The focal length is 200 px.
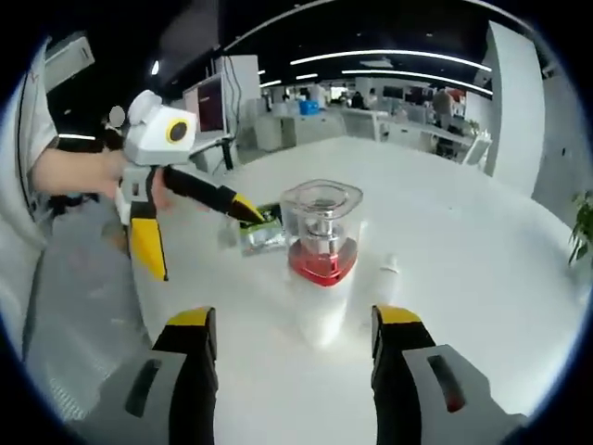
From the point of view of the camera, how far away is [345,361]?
0.162 m

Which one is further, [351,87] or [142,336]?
[351,87]

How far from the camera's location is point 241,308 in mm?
230

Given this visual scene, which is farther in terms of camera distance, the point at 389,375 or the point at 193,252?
the point at 193,252

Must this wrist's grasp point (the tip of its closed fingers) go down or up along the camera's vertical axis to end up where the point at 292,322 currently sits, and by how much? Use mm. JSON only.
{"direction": "down", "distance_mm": 59}

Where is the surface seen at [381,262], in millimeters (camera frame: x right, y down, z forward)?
(131, 58, 270)

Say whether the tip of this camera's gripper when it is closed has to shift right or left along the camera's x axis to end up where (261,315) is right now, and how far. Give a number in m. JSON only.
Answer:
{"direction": "left", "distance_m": 0.050}

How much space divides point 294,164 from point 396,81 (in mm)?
5059

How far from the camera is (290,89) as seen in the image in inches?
170.97

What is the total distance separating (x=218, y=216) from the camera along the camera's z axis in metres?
0.428

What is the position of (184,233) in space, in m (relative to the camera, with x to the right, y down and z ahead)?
(-0.236, 0.020, 0.384)

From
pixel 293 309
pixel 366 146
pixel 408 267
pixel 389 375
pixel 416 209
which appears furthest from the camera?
pixel 366 146

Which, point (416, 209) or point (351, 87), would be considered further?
point (351, 87)

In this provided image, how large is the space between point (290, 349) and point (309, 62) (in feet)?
19.356

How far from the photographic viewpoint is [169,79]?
0.553m

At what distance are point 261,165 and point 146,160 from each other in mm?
584

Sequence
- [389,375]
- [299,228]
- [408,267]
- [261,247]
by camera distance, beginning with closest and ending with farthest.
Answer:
[389,375] < [299,228] < [408,267] < [261,247]

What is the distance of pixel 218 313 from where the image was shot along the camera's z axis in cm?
22.3

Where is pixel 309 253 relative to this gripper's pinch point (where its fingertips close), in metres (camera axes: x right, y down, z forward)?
(-0.001, -0.038, -0.012)

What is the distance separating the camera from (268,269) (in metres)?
0.284

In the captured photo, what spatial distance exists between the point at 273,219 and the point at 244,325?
0.222 meters

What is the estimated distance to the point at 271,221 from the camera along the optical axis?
0.382 m

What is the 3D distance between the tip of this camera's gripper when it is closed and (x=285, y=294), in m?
0.124

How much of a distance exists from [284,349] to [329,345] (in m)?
0.048

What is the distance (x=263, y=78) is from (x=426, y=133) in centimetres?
478.0

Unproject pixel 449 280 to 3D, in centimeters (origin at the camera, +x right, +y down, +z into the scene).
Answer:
(23.3, 8.4, 21.6)

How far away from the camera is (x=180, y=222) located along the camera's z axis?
1.402 feet
